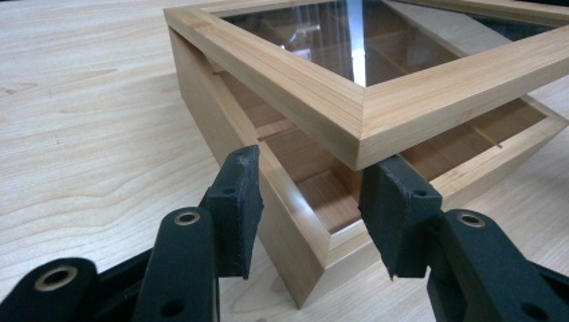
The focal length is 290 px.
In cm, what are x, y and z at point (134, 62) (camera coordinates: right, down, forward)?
(-16.6, -11.0, 32.4)

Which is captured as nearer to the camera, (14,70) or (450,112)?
(450,112)

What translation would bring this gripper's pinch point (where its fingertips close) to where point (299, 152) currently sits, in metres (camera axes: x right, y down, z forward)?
(0.001, -0.013, 0.095)

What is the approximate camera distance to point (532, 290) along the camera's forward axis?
50 mm

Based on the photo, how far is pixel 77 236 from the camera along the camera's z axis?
0.641 feet

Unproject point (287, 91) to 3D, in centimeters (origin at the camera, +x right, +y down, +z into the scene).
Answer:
(0.2, -2.4, 10.3)

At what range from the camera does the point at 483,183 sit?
0.201 meters

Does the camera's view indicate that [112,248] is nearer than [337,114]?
No

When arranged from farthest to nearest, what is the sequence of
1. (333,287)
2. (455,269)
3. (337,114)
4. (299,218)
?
(333,287)
(299,218)
(337,114)
(455,269)

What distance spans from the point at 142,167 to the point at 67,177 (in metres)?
0.055

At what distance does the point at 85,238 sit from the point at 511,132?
13.13 inches

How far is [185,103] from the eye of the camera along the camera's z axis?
0.950ft

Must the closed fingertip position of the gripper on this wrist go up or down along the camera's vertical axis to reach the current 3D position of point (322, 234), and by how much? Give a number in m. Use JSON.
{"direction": "down", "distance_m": 0.027}

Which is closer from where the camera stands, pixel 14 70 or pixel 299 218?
pixel 299 218

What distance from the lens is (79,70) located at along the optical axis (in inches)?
12.01

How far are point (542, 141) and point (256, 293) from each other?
0.738ft

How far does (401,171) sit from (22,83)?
1.186ft

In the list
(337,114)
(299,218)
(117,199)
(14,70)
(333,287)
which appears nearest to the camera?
(337,114)

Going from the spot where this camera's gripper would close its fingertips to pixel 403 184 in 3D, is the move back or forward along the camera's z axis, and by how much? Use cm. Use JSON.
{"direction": "back", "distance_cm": 3.6}

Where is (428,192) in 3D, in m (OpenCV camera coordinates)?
(0.037, 0.008, 0.073)

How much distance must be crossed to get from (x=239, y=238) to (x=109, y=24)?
40.8cm

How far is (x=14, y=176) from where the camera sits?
0.719 ft

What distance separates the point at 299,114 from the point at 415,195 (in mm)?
46

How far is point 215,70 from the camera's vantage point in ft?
0.675

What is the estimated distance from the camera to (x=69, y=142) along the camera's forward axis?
244mm

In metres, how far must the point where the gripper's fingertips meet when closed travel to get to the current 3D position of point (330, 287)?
0.098

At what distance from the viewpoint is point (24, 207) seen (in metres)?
0.204
